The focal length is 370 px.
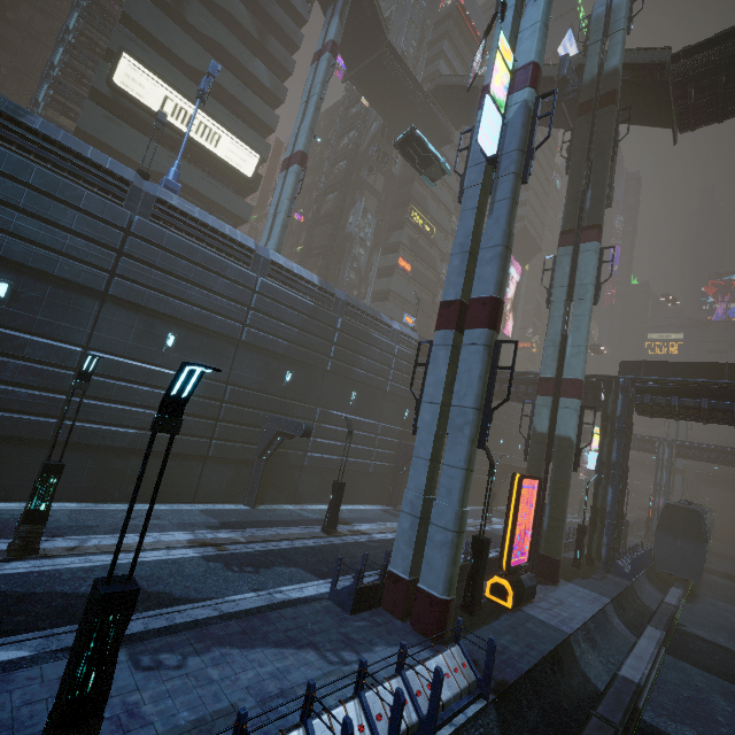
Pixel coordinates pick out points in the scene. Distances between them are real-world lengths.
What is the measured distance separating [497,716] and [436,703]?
9.52 ft

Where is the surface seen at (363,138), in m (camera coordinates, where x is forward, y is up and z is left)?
(42.16, 26.28, 0.46)

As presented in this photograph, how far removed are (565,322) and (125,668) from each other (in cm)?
2210

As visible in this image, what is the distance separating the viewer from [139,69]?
80.6 ft

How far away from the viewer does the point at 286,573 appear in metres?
12.4

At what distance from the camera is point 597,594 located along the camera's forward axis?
17750mm

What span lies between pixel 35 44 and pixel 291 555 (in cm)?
6202

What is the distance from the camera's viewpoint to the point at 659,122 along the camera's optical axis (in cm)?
2517

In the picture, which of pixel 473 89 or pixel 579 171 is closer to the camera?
pixel 579 171

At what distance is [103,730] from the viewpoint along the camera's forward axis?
18.4ft

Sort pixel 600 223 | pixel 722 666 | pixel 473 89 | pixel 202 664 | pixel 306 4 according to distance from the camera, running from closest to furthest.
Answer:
pixel 202 664 → pixel 722 666 → pixel 600 223 → pixel 473 89 → pixel 306 4

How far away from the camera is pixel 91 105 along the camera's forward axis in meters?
23.5

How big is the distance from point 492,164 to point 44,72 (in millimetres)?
31605

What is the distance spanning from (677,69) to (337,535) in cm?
3257

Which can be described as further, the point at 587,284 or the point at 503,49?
the point at 587,284

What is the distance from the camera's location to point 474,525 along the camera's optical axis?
27891mm

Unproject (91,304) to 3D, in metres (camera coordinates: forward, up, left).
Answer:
(14.73, 2.51, 11.07)

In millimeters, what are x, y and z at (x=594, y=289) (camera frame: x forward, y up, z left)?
(20266, 4275, -12508)

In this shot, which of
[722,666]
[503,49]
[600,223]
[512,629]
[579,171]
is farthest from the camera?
[579,171]

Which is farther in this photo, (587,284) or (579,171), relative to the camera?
(579,171)

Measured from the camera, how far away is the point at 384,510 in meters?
26.0

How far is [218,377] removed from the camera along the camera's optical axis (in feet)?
60.8

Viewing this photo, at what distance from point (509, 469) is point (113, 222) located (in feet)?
130
